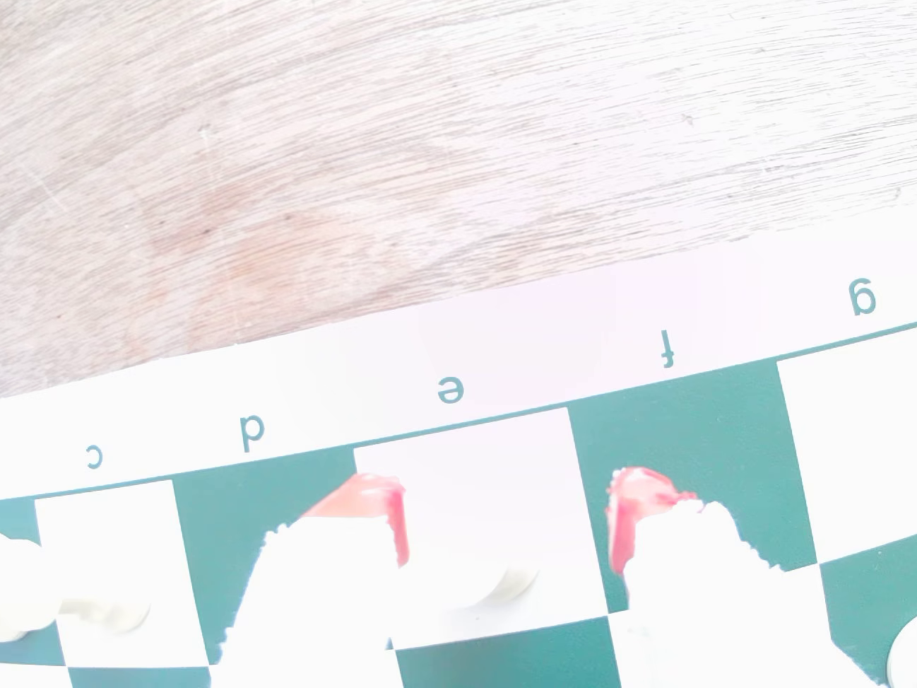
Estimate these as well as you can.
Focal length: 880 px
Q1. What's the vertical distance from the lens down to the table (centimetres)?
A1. 15.0 cm

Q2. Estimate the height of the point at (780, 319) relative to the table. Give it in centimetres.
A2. 0.0 cm

